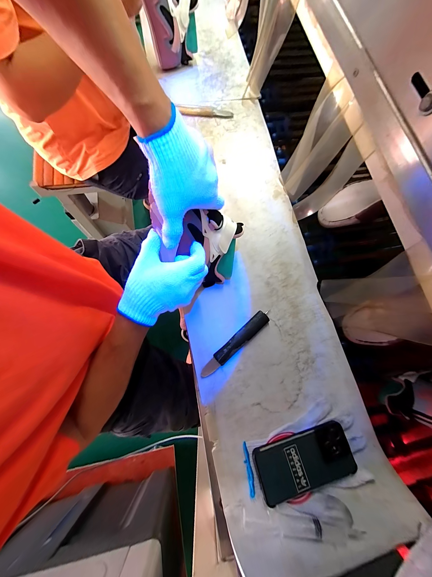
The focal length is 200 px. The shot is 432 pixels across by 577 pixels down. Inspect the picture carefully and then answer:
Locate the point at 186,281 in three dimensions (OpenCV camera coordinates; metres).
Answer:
(-0.045, -0.011, 0.312)

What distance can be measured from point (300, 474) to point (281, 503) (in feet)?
0.17

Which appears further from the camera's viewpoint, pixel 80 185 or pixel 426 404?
pixel 80 185

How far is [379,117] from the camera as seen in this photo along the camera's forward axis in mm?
295

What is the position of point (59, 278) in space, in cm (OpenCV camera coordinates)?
(-20.8, -1.3, 27.2)

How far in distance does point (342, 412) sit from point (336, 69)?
584 millimetres

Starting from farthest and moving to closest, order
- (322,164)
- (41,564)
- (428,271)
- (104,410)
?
(41,564), (322,164), (104,410), (428,271)

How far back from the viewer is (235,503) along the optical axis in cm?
33.3

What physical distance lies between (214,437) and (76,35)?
534 millimetres

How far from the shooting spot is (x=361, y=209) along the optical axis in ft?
1.59

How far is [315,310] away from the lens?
43.2cm

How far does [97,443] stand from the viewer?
0.86m

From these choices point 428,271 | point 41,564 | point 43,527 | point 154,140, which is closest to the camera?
point 154,140

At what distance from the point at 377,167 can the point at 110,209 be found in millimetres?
1166

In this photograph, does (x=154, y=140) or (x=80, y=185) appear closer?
(x=154, y=140)

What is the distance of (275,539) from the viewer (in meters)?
0.30

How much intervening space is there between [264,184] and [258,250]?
181 millimetres

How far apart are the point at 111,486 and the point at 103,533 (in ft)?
0.98

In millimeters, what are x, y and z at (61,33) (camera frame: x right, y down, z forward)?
(-141, -232, 186)

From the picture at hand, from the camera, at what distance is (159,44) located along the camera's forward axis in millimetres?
533

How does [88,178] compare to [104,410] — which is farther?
[88,178]

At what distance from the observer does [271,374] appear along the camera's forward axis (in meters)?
0.40

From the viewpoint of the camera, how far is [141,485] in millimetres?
773
